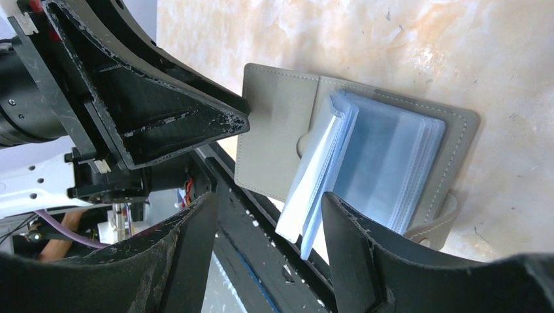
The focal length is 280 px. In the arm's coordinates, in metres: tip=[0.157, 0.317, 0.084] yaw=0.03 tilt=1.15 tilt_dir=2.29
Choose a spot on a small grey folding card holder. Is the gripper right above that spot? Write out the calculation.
Small grey folding card holder: at (285, 94)
Spot straight below the gripper: (301, 192)
Gap right in the picture ≈ -0.038 m
Gap up in the picture ≈ 0.060 m
Picture right, in the arm's axes = (cos(yaw), sin(yaw)) = (cos(0.03), sin(0.03)) = (1.000, 0.030)
Picture up, in the arm's axes = (-sin(yaw), cos(yaw)) = (-0.030, 1.000)
Move = gap right × picture right + gap up × picture up = -0.038 × (1.000, 0.030) + 0.060 × (-0.030, 1.000) = (-0.040, 0.059) m
Goal = tip + move = (0.157, 0.317) + (-0.040, 0.059) = (0.117, 0.376) m
Distance to move = √((-0.040)² + 0.059²) = 0.071 m
Lined up (within 0.02 m)? 0.071 ≥ 0.02, so no
